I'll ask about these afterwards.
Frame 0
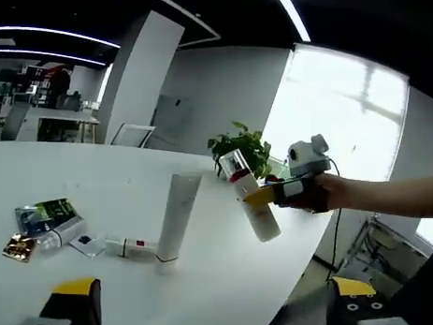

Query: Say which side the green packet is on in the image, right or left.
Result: left
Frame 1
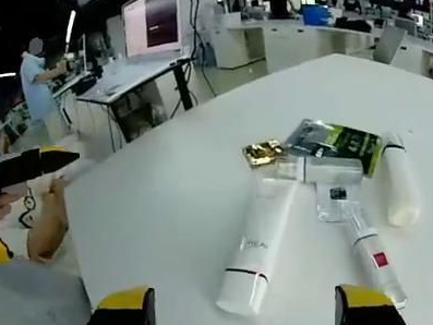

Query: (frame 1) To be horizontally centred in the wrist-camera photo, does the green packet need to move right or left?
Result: left
